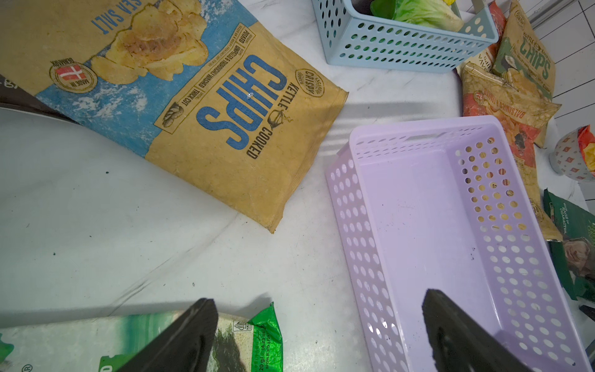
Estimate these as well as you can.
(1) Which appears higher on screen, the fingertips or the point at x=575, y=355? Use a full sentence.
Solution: The fingertips are higher in the picture.
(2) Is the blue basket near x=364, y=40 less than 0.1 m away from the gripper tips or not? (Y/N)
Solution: N.
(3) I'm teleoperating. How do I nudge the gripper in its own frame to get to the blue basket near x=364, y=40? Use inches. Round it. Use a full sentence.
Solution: Measured from the fingertips in the end effector's frame, the blue basket near x=364, y=40 lies 3 in to the right, 5 in up and 10 in forward.
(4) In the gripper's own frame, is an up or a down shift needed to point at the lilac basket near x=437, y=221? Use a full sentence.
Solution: In the gripper frame, the vertical direction toward the lilac basket near x=437, y=221 is down.
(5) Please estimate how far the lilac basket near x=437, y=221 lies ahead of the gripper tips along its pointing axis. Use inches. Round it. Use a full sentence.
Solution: Only counting the approach direction, the lilac basket near x=437, y=221 is forward of the fingertip plane by 7 in.
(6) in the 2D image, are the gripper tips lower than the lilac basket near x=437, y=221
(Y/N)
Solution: Y.
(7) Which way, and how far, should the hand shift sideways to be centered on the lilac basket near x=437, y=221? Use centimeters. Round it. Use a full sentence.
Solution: In the left-right direction, the lilac basket near x=437, y=221 is displaced from the claw by 19 cm to the right.
